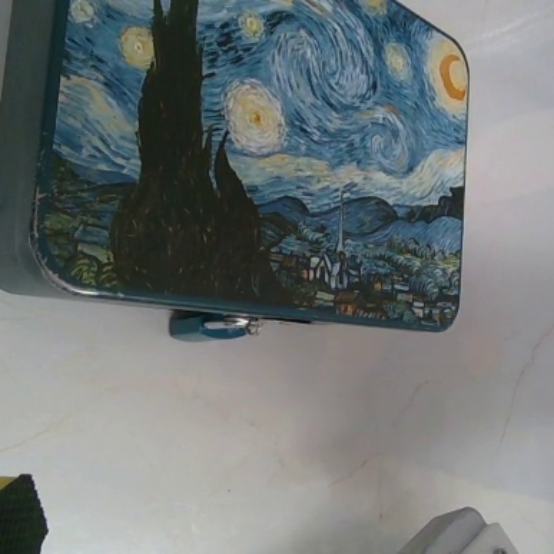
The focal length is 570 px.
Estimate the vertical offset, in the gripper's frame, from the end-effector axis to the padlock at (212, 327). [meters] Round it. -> The gripper should go 0.03 m down.
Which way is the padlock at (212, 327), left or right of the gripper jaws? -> Looks like left.
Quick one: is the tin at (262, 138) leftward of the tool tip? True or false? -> True.
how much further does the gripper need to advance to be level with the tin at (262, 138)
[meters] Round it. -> Close to 0.11 m.
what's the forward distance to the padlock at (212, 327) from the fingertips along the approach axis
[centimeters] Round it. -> Looks like 12 cm.
